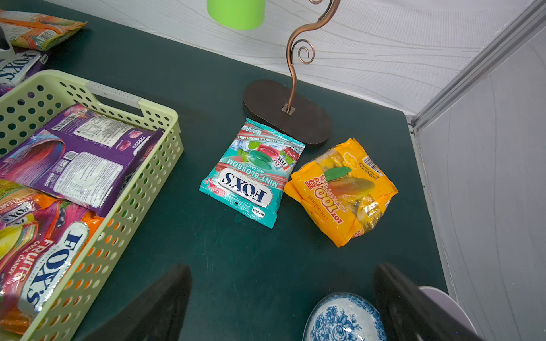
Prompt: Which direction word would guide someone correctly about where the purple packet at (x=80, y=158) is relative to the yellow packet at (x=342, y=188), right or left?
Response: left

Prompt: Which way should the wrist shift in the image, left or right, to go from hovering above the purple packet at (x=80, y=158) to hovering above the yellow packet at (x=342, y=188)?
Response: right

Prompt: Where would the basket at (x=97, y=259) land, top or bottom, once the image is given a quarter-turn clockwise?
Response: top

